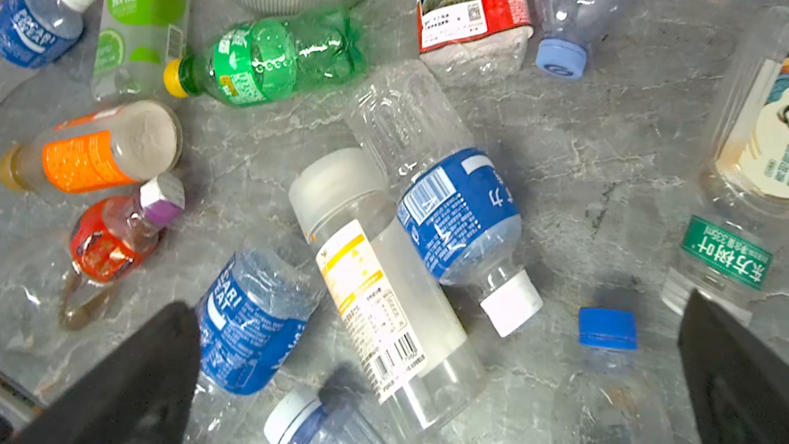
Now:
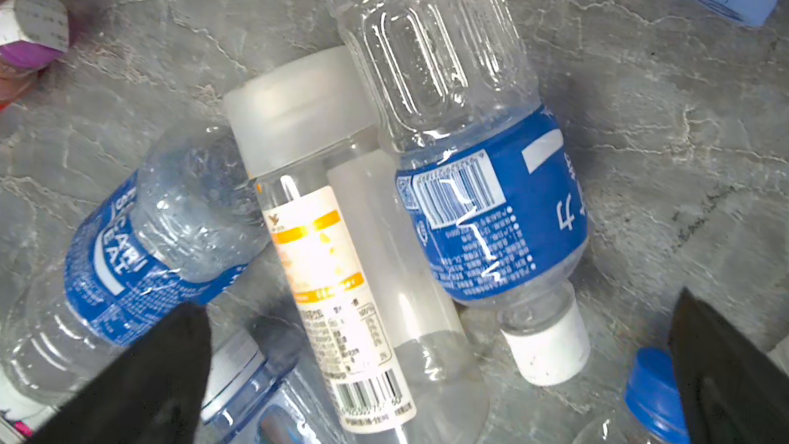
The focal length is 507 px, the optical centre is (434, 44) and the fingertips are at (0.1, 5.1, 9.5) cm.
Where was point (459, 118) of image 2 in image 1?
[423, 155]
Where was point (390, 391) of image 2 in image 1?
[408, 349]
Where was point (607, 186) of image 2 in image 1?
[540, 206]
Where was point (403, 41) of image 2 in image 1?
[386, 119]
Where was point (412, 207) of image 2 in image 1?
[406, 219]
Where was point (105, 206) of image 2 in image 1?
[215, 282]
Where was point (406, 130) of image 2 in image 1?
[396, 170]
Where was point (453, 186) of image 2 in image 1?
[426, 191]
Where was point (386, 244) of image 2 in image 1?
[398, 261]
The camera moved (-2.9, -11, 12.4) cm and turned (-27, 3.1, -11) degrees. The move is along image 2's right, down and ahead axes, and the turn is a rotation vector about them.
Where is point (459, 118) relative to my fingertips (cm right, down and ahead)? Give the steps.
In image 1: (423, 155)
Lens distortion: small
Corrected for the turn = (423, 155) rotated by (27, -3.1, 11) degrees = (397, -94)
Parallax in y = -94 − 118 = -212 px
Pixels from centre = -94 − 44 = -138 px
Depth = (focal length × move down − pixels from centre × move ahead) ÷ parallax = (507 × (-11) − (-138) × 12.4) ÷ (-212) = (-5577 − (-1711.2)) ÷ (-212) = -3865.8 ÷ (-212) = 18.2 cm
Right of the camera ≈ 0.9 cm
Down from the camera ≈ 2.5 cm
From the fingertips = (right, down, depth) − fingertips = (0.9, 2.5, 18.2) − (0.1, 5.1, 9.5) = (0.8, -2.6, 8.7) cm
Would the fingertips close on that exact spot? no
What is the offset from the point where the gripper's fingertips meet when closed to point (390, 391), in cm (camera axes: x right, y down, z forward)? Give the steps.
In image 1: (408, 349)
Lens distortion: small
Corrected for the turn = (408, 349) rotated by (27, -3.1, 11) degrees = (357, 71)
Parallax in y = 71 − 391 = -320 px
Pixels from centre = 71 − 44 = 27 px
Depth = (focal length × move down − pixels from centre × move ahead) ÷ parallax = (507 × (-11) − 27 × 12.4) ÷ (-320) = (-5577 − 334.8) ÷ (-320) = -5911.8 ÷ (-320) = 18.5 cm
Right of the camera ≈ -1.6 cm
Down from the camera ≈ 11.8 cm
From the fingertips = (right, down, depth) − fingertips = (-1.6, 11.8, 18.5) − (0.1, 5.1, 9.5) = (-1.7, 6.7, 9.0) cm
Would the fingertips close on that exact spot? no
